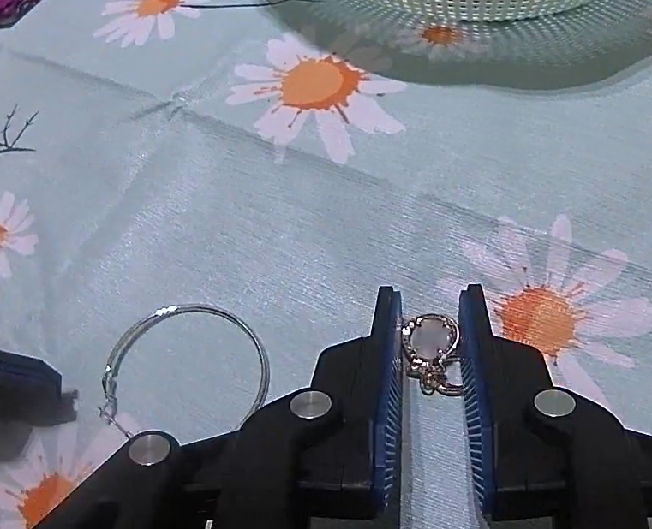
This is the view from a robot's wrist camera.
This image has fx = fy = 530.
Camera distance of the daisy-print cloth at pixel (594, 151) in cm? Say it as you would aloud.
Fourteen centimetres.
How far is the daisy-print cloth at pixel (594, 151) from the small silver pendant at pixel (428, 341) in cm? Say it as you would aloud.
Eight centimetres.
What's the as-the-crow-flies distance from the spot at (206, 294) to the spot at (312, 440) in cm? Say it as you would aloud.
Seven centimetres.
